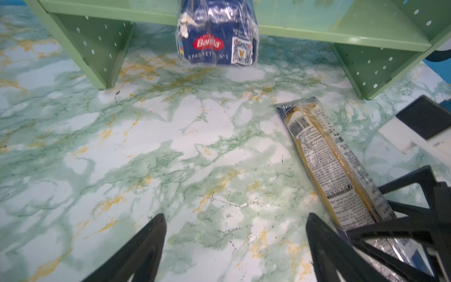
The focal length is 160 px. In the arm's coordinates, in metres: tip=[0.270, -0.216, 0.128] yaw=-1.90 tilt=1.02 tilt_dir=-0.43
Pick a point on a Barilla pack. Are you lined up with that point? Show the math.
Barilla pack: pixel (216, 36)
Going straight down, the gripper lands at: (216, 228)
Gap right in the image ~ -0.019 m
Gap up in the image ~ 0.113 m
Image right, in the arm's axes = (cos(yaw), sin(yaw)) = (cos(-1.90), sin(-1.90)) = (-0.323, -0.946)
Image up, in the arm's axes = (-sin(yaw), cos(yaw)) = (0.946, -0.323)
Move = gap right * image right + gap up * image up = -0.019 * (-0.323, -0.946) + 0.113 * (0.946, -0.323) = (0.113, -0.019) m
Target = tip + move = (0.270, -0.216) + (0.113, -0.019) = (0.383, -0.235) m
Distance to move = sqrt(0.113**2 + (-0.019)**2) = 0.115 m
Lined up (within 0.02 m)? 0.115 >= 0.02, so no
